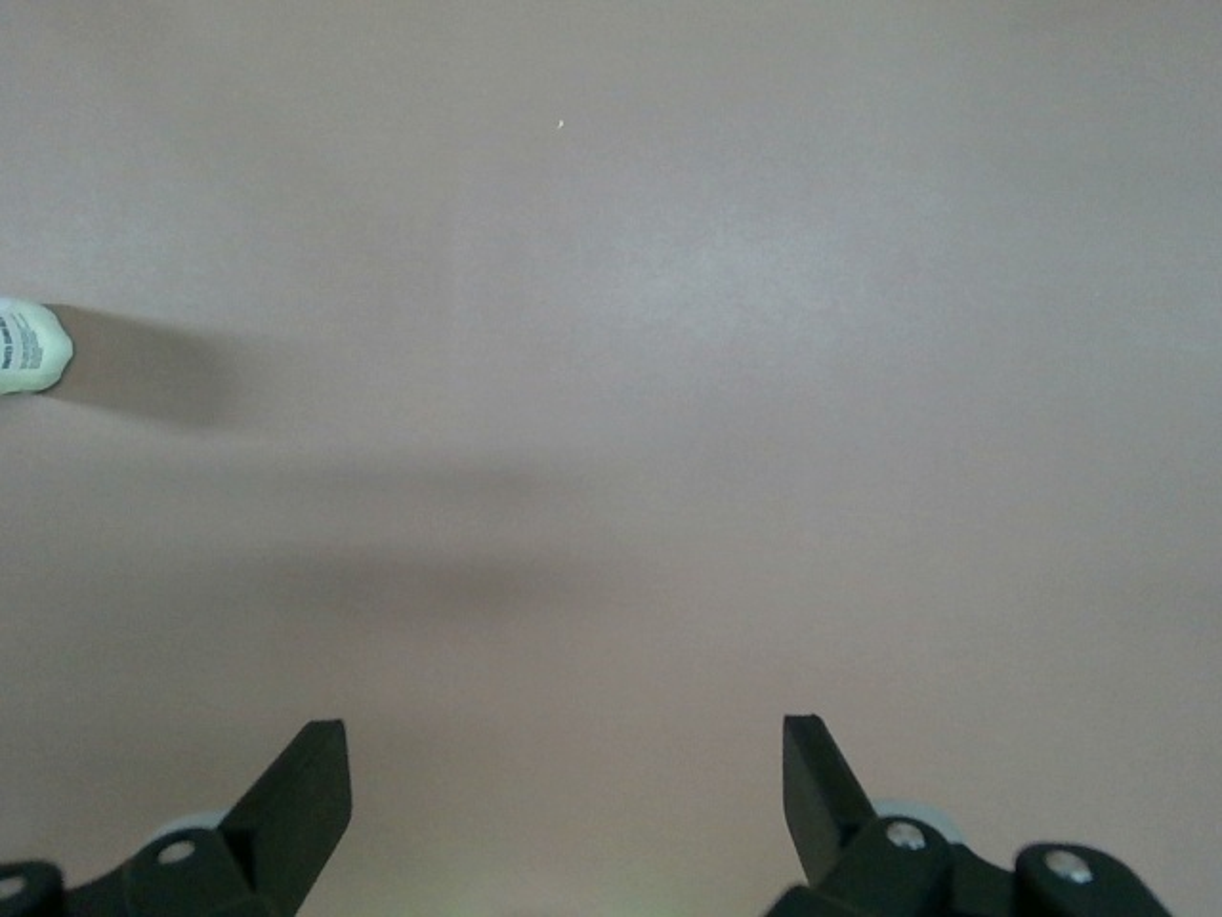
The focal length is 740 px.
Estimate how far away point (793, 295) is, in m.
0.596
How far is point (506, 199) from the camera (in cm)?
57.8
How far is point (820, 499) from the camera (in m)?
0.619
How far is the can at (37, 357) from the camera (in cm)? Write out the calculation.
Physical span: about 6.8 cm
Edges: (37, 302), (37, 392)
Apparent span = 392 - 302 = 90 px
Distance = focal length * physical span / apparent span = 740 * 6.8 / 90 = 55.9 cm
